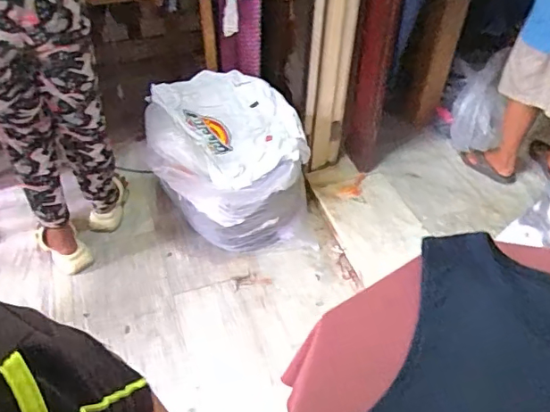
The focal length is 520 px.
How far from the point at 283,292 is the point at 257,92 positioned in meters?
0.696

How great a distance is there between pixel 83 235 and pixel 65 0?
86.4cm

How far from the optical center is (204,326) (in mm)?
1573

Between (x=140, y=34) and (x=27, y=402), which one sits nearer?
(x=27, y=402)

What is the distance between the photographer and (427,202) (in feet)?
6.656

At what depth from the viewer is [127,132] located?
2.268 meters

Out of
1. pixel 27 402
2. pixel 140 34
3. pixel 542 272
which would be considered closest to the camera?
pixel 27 402

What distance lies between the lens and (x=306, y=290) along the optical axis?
1.708 metres

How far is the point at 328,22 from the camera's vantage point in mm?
1768

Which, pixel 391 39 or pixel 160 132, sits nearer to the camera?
pixel 160 132

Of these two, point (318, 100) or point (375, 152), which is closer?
point (318, 100)

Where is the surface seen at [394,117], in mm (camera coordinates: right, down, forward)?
(488, -364, 2139)

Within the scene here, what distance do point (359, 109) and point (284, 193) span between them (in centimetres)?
46.0

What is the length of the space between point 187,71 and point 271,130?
44.68 inches

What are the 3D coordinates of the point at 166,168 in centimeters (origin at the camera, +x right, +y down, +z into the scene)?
(-32.8, -11.5, 157.3)

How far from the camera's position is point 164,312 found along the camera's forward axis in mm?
1590

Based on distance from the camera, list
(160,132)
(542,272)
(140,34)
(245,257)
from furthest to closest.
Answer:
(140,34), (245,257), (160,132), (542,272)

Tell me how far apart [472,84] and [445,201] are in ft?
1.517

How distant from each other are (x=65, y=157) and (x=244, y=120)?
57.9 centimetres

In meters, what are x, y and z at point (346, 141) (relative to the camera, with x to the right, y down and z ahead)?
(0.271, -0.244, 1.968)

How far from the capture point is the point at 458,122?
206.1 centimetres

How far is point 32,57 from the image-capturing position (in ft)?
3.972

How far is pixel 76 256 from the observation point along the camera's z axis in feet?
5.394
